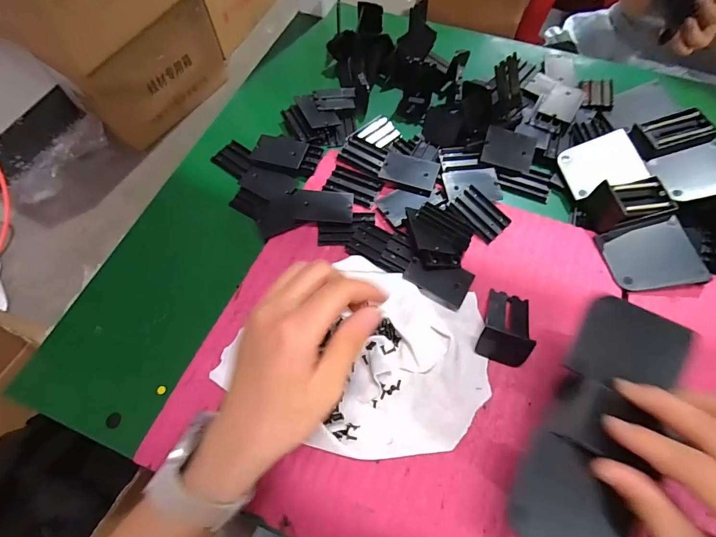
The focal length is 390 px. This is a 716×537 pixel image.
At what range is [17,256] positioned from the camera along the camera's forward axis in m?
1.249

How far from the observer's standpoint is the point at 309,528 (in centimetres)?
27.1

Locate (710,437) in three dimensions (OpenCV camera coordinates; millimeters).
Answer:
(175, 84, 191)

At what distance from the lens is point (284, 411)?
213mm

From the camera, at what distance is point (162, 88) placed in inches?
53.65

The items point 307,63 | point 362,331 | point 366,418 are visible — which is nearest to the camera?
point 362,331

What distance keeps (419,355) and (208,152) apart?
1.097ft

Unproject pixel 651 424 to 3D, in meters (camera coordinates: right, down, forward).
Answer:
(0.160, 0.085, 0.210)

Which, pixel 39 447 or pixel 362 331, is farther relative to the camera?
pixel 39 447

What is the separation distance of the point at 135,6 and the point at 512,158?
1.149 meters

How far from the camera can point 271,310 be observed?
224mm

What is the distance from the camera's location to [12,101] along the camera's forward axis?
1247 millimetres

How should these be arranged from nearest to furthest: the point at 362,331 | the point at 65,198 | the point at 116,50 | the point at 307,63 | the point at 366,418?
the point at 362,331, the point at 366,418, the point at 307,63, the point at 116,50, the point at 65,198

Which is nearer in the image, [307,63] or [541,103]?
[541,103]

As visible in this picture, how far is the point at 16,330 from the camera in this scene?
2.070ft

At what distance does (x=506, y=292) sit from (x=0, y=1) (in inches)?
49.80

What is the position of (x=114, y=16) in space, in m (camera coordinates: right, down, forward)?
(-0.630, -0.651, 1.002)

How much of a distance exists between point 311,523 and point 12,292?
4.699ft

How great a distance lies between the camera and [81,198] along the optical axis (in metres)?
1.375

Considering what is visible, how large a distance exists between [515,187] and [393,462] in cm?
28.2

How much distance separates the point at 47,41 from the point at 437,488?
1236 millimetres

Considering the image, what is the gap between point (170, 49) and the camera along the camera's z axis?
1.294m

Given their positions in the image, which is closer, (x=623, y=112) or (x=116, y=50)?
(x=623, y=112)
